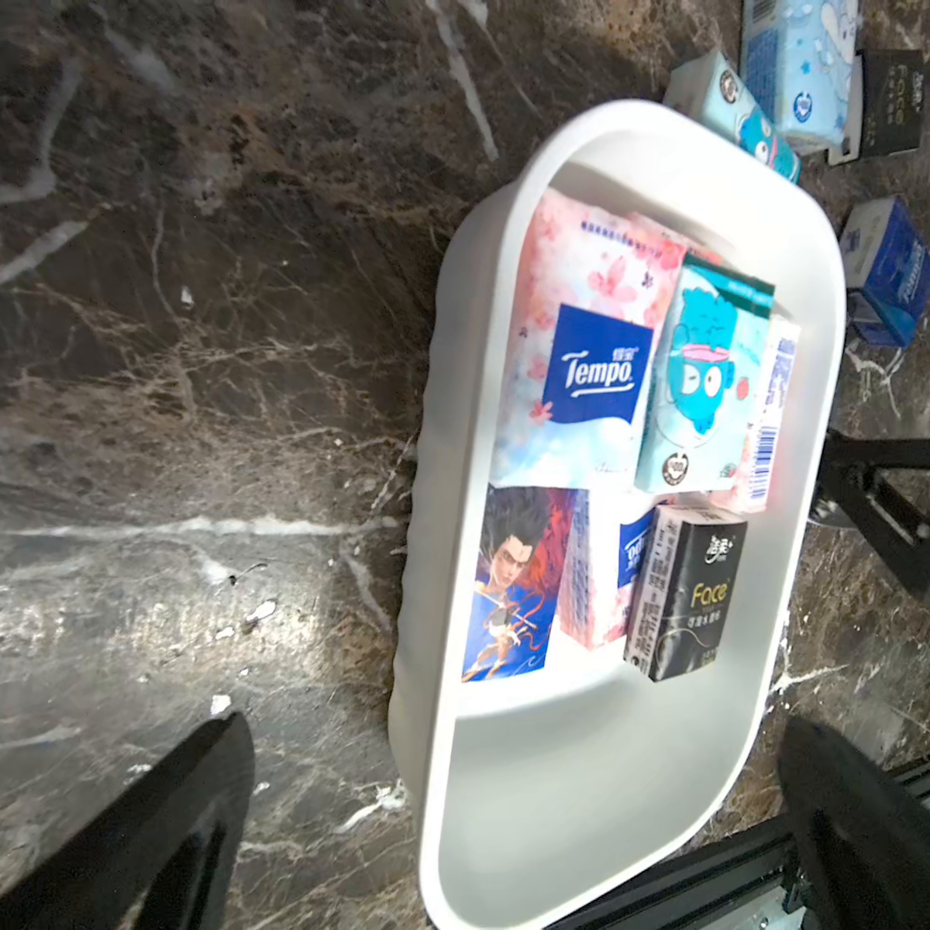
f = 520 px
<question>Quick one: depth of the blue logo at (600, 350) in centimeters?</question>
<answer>14.3 cm</answer>
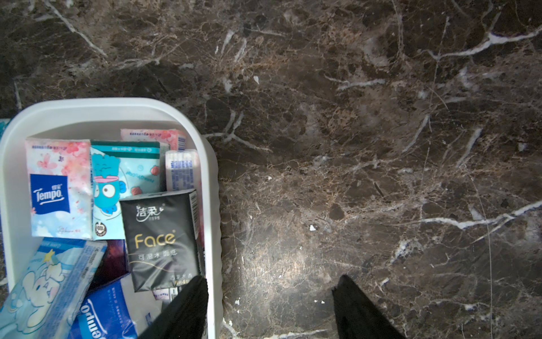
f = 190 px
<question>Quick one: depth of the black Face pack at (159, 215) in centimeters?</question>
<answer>13.0 cm</answer>
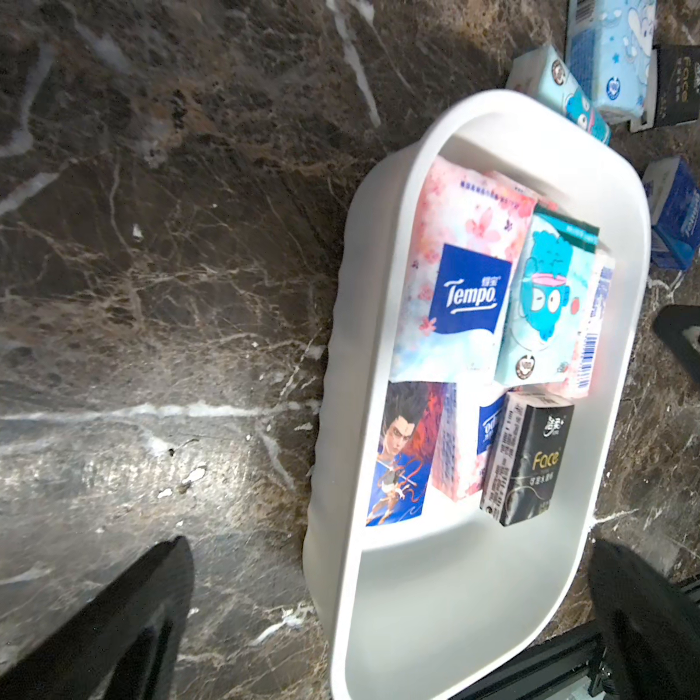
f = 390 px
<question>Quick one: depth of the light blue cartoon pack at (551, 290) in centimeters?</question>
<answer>16.8 cm</answer>
